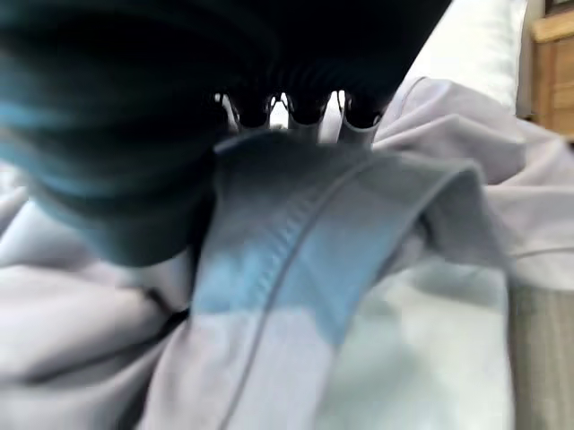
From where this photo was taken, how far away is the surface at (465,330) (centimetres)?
10.1 centimetres
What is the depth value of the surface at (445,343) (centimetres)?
9.8 centimetres
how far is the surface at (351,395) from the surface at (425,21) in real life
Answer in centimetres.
11.0 centimetres
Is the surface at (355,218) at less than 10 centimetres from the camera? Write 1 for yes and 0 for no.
1
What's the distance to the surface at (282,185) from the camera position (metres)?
0.092 metres
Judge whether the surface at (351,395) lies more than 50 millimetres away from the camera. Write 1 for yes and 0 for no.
1
